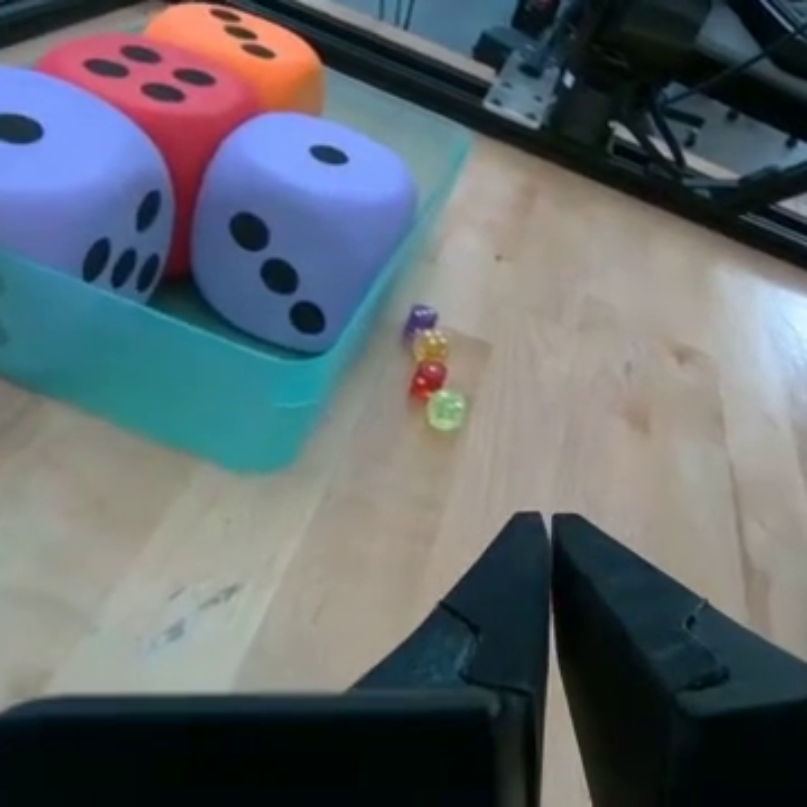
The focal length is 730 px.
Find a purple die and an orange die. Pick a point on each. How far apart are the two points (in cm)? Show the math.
Purple die: at (308, 193), depth ≈ 28.5 cm
Orange die: at (218, 32), depth ≈ 34.9 cm
Gap across the image ≈ 11.4 cm
Depth gap = 34.9 - 28.5 = 6.4 cm
Total distance = √(gap across the image² + depth gap²) = √(11.4² + 6.4²) = 13.1 cm
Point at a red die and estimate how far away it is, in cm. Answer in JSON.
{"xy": [178, 93], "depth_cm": 29.8}
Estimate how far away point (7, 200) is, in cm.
21.9
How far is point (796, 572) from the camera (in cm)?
34.4
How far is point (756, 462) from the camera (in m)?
0.398
